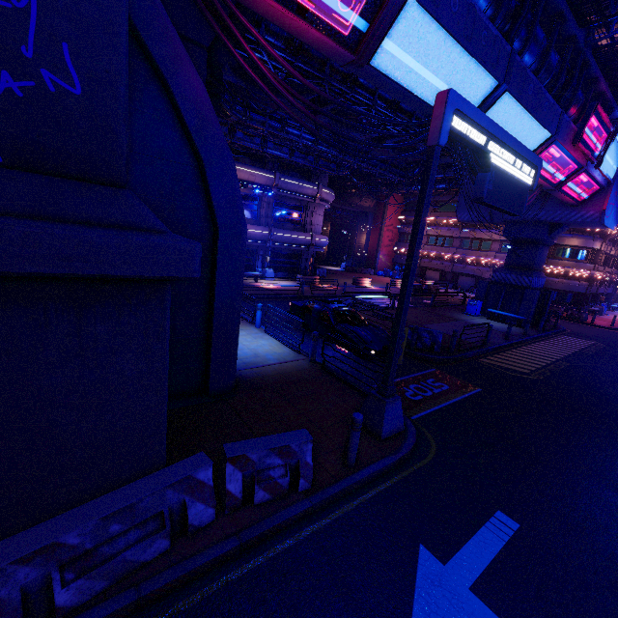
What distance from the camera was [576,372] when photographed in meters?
14.2

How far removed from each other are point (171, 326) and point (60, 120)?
14.6 ft

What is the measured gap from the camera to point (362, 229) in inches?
1917

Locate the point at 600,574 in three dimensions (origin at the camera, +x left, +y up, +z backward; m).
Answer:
(-4.42, -4.02, -4.69)

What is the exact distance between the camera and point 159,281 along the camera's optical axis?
12.9 ft

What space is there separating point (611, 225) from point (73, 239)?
93.6ft

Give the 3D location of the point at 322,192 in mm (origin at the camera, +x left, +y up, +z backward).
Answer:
(-1266, 11303, -30016)

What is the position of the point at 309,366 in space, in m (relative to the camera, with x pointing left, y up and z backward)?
(-0.02, -1.94, -10.41)

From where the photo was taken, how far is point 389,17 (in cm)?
668

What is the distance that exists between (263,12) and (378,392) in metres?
8.30

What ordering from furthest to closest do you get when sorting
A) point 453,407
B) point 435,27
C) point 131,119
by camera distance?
point 453,407, point 435,27, point 131,119

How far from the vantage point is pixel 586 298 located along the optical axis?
117 feet

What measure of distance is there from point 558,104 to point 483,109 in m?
5.16

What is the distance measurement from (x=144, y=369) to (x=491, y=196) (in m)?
8.42

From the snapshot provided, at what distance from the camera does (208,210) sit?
688 centimetres

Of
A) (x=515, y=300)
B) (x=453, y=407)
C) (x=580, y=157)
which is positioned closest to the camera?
(x=453, y=407)

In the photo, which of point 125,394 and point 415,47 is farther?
point 415,47

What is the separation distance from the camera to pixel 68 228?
10.2 ft

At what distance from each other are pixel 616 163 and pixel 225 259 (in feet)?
73.8

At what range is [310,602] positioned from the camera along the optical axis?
12.6 ft

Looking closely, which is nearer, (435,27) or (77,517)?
(77,517)

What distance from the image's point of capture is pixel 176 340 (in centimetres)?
718

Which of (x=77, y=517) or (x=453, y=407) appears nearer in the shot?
(x=77, y=517)
